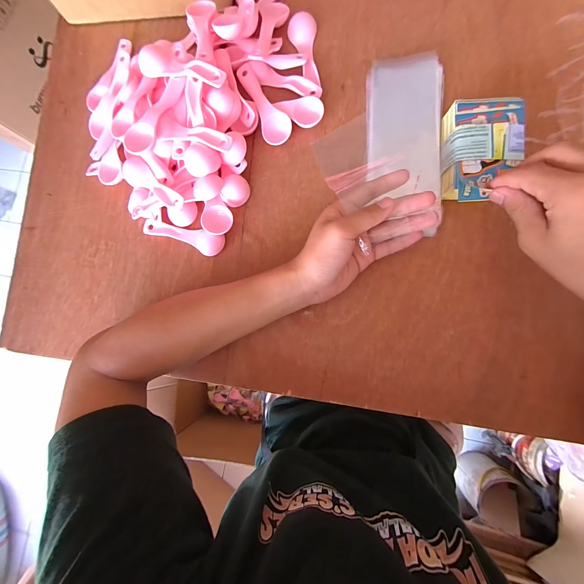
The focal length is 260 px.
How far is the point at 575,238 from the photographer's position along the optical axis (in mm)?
182

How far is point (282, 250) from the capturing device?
0.306 m

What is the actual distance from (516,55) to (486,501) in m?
1.311

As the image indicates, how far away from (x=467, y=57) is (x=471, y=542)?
50.9cm

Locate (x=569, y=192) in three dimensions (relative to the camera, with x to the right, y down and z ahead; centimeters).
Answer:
(19.1, -6.8, 17.7)

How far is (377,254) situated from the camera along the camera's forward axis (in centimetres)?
27.4

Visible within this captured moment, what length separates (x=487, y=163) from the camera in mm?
250

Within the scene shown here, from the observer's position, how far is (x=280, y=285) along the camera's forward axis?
0.249 metres

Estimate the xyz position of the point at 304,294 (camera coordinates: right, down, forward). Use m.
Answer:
(0.012, 0.002, 0.251)

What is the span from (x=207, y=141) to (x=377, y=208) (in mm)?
197

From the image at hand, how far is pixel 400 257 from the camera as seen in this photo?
0.942 ft

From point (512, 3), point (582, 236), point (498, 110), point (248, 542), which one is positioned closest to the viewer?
point (582, 236)

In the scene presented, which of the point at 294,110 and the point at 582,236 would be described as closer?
the point at 582,236

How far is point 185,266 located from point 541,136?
0.427 meters

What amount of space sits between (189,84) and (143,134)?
75 mm

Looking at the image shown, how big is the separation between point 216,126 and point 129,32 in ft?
0.846

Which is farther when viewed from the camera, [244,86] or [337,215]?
[244,86]

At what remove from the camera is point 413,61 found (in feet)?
0.970

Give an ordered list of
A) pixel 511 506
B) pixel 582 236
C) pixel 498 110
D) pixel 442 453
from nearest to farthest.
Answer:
1. pixel 582 236
2. pixel 498 110
3. pixel 442 453
4. pixel 511 506

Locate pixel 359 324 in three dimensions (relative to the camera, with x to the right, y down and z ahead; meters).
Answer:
(0.075, 0.036, 0.288)

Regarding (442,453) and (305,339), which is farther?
(442,453)

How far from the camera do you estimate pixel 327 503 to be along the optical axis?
10.08 inches

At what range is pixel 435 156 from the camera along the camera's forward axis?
28.3 cm
